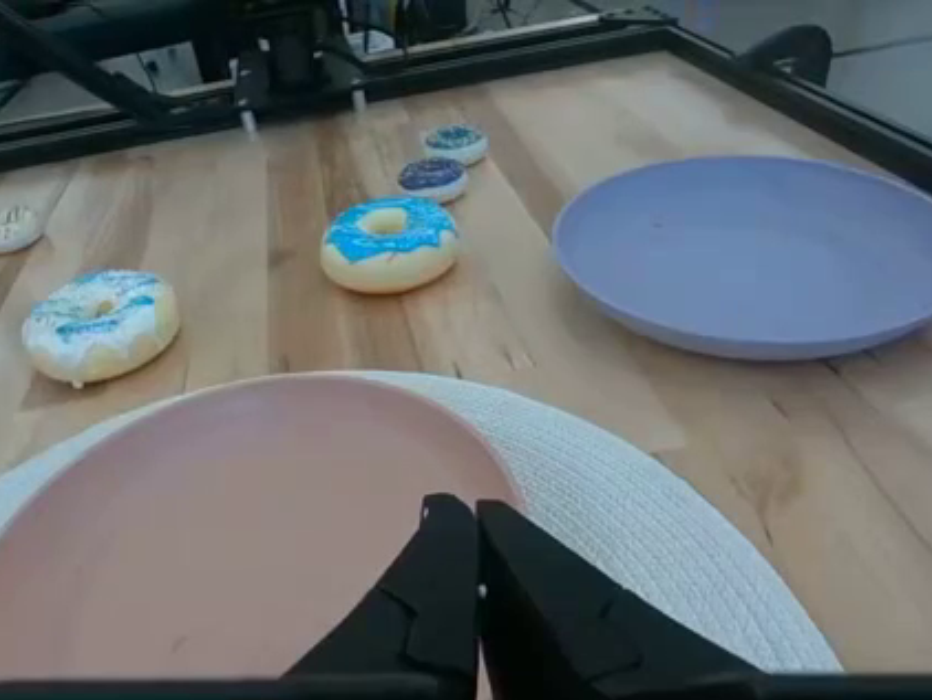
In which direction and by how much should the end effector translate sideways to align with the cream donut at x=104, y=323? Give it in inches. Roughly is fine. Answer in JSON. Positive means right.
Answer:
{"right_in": -7}
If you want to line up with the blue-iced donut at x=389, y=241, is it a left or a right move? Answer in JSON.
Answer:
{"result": "left"}
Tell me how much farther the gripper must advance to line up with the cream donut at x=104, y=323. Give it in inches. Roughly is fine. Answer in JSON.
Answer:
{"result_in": 11}
